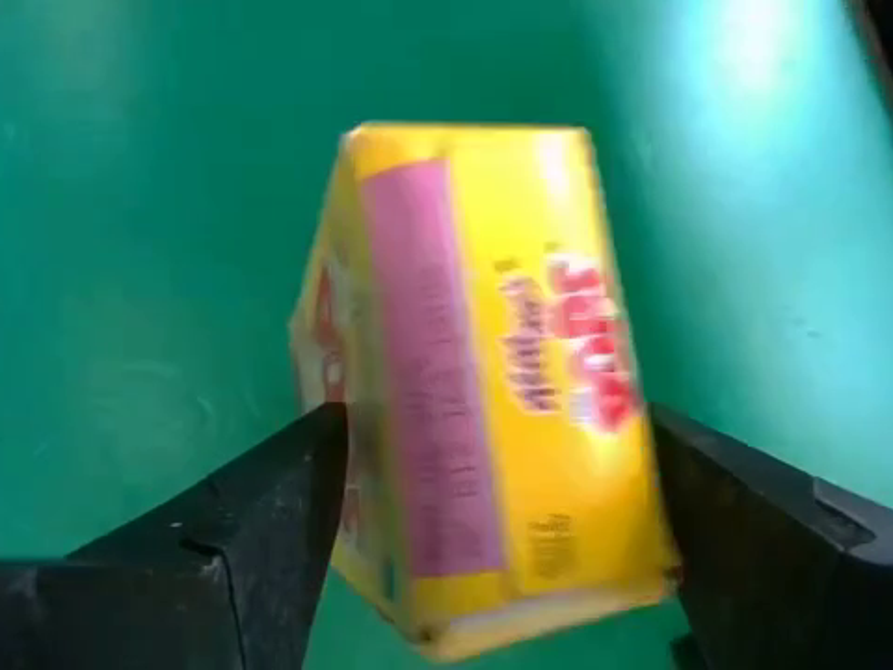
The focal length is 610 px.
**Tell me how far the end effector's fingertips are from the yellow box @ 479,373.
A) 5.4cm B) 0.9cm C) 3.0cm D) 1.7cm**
C) 3.0cm

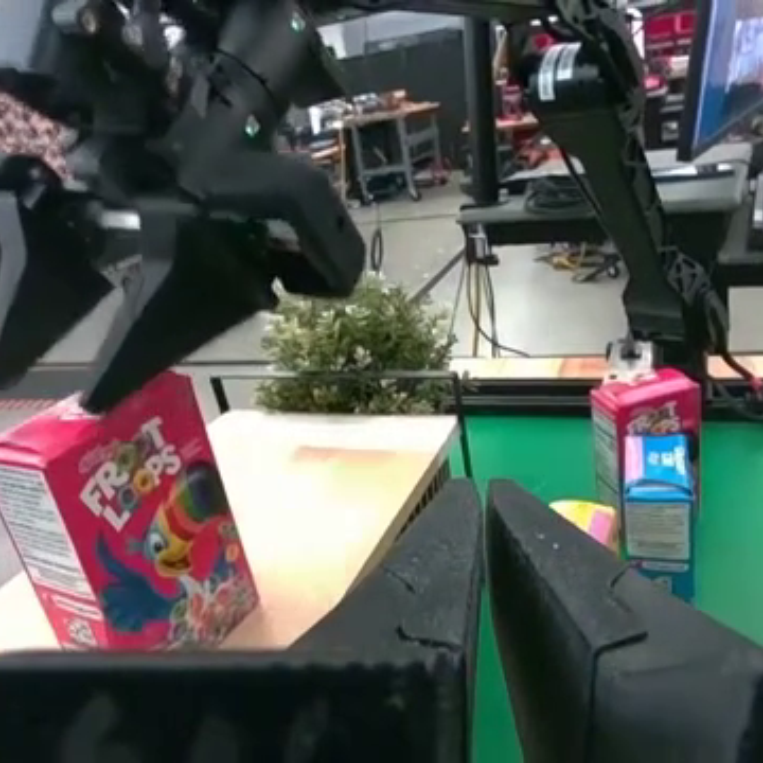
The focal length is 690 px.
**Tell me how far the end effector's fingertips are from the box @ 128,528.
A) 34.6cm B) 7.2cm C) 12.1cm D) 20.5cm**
D) 20.5cm

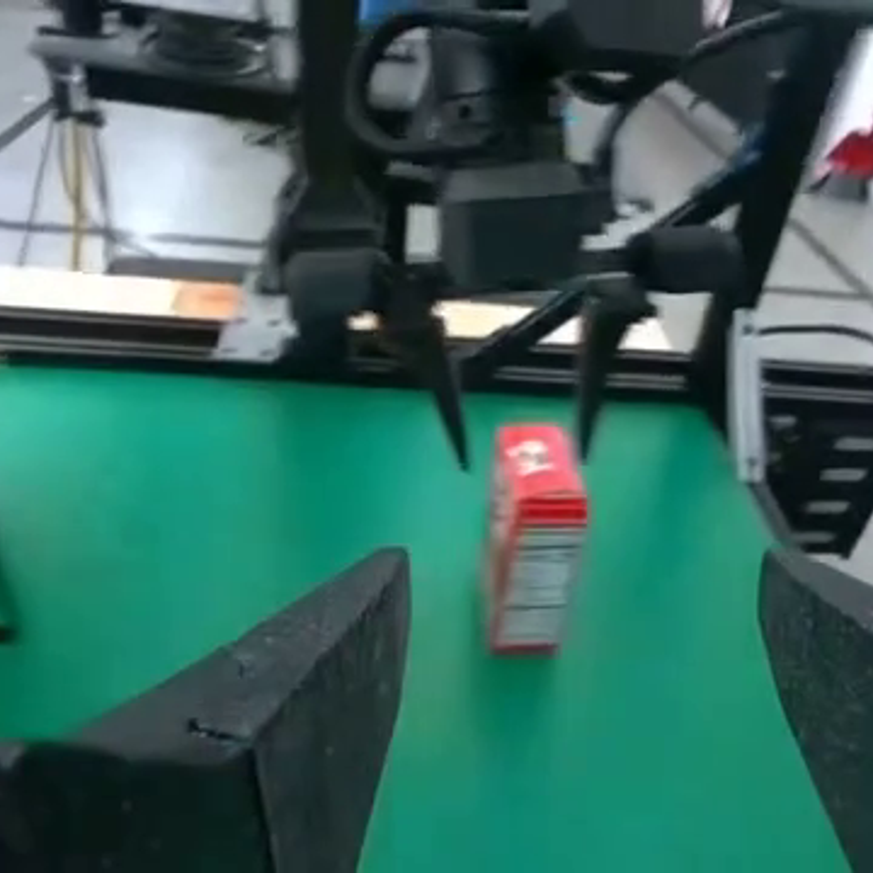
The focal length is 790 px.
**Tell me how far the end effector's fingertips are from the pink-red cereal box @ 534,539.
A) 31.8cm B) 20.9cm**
A) 31.8cm

